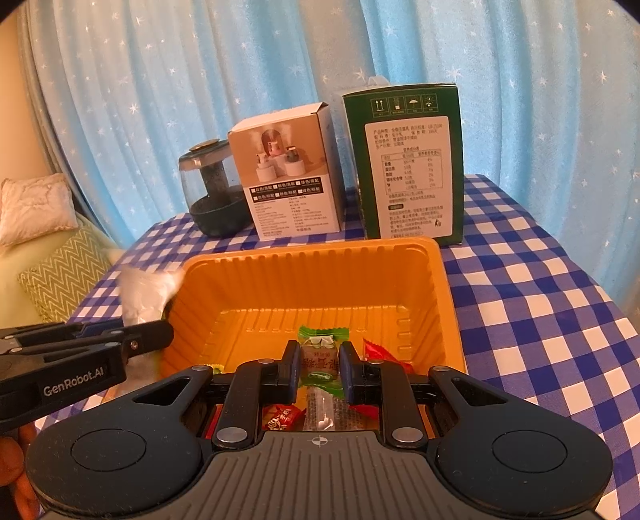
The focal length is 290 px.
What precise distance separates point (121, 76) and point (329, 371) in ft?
3.528

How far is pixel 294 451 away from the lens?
0.052m

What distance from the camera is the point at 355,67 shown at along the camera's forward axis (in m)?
0.462

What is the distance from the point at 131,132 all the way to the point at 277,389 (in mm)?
1051

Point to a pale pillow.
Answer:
(36, 208)

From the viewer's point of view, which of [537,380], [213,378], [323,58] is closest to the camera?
[213,378]

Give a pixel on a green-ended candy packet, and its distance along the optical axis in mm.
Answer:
[322, 360], 131 mm

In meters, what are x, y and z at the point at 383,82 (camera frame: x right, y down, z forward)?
(0.085, -0.256, 0.328)

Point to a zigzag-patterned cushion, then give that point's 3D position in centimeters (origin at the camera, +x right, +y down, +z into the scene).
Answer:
(64, 272), at (-100.4, -1.9, 86.8)

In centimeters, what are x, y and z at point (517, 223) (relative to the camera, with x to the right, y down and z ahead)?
(29.5, -8.0, 37.1)

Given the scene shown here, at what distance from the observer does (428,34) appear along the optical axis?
1.321 ft

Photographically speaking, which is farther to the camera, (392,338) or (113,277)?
(113,277)

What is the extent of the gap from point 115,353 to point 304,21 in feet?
2.013

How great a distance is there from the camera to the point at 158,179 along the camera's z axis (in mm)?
883

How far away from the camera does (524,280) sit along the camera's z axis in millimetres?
284

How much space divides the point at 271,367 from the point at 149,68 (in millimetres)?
965

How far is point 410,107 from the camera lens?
266mm

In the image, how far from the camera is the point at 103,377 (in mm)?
105

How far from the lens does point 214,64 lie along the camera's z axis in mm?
583
